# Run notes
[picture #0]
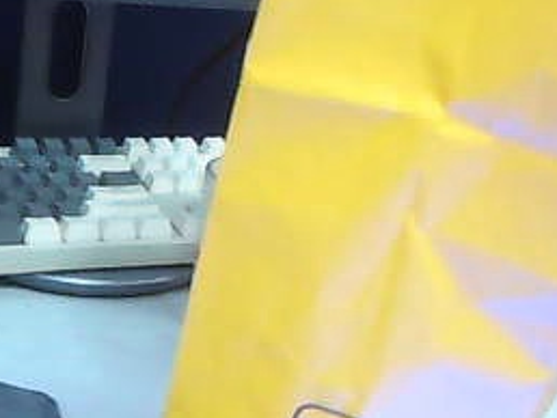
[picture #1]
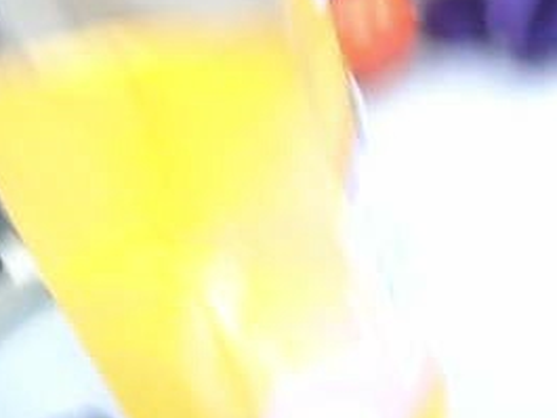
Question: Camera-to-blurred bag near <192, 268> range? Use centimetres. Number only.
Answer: 28.2

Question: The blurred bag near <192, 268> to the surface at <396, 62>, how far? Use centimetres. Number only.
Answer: 43.3

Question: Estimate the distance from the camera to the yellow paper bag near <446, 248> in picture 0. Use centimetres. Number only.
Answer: 24.4

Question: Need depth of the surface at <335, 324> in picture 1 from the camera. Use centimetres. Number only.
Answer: 30.6

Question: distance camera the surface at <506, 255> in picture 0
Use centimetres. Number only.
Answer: 24.6

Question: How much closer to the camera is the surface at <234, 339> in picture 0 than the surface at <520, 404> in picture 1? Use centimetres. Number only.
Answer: 18.5

